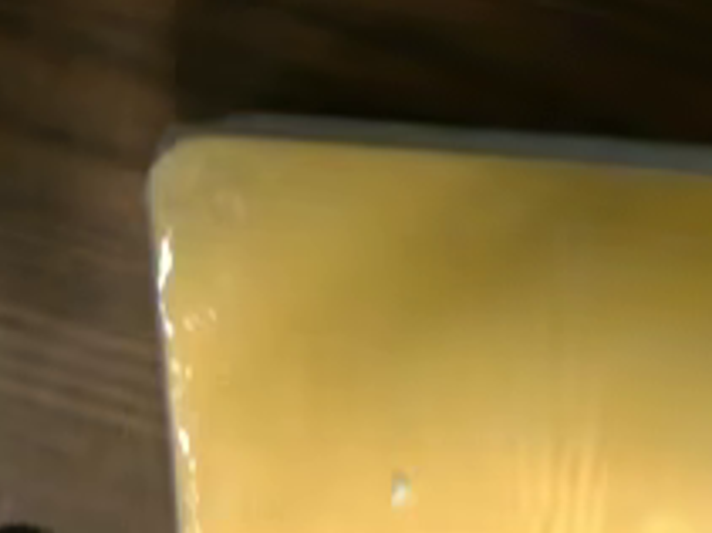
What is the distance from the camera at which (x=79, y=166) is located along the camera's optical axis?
12.1cm

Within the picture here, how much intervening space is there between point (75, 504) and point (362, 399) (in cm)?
4.9

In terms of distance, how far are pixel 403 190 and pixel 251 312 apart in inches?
0.75

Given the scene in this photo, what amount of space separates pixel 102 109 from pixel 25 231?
0.017 meters

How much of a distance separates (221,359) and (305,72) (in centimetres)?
2.8

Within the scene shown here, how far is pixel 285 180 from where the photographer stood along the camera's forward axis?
0.325 ft

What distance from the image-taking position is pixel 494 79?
0.103m

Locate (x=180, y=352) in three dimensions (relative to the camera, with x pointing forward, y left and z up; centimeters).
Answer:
(10.9, 1.5, -0.8)

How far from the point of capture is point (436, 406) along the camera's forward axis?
0.103 meters

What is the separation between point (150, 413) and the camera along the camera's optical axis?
130mm

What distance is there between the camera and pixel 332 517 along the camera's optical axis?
110mm

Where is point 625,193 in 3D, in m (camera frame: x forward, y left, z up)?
(0.090, -0.023, 0.006)

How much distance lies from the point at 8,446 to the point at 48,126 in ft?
0.130

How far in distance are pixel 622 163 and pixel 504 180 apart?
0.010m

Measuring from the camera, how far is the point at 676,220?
90mm

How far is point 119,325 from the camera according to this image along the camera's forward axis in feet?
0.417

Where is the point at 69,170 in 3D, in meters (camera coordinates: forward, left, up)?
(0.121, 0.029, 0.010)

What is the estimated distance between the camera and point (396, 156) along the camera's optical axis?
95mm
